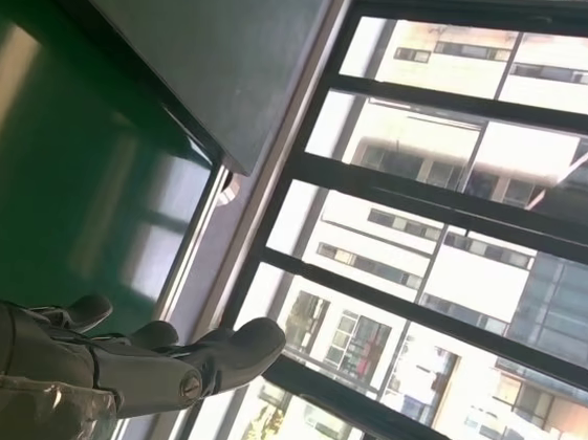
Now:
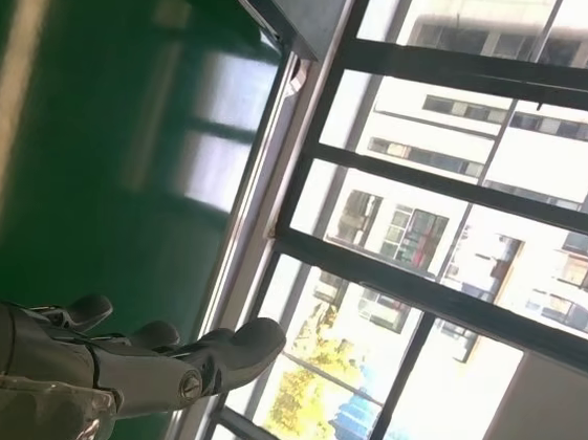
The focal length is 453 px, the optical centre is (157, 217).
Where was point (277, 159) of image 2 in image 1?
[225, 255]
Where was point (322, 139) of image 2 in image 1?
[269, 242]
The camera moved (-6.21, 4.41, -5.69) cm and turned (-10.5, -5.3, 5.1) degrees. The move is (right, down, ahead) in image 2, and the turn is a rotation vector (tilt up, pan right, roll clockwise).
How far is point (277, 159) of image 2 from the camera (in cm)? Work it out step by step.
In image 1: (225, 255)
Lens distortion: small
Without the rotation = (225, 255) rotated by (10.5, 5.3, -5.1) degrees = (268, 163)
Parallax in x = 268 − 277 = -9 px, too small to triangulate
Depth ≈ 250.5 cm
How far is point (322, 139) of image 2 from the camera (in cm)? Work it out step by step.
In image 1: (269, 242)
Lens distortion: small
Without the rotation = (269, 242) rotated by (10.5, 5.3, -5.1) degrees = (314, 146)
Parallax in x = 314 − 322 = -8 px, too small to triangulate
Depth ≈ 262.4 cm
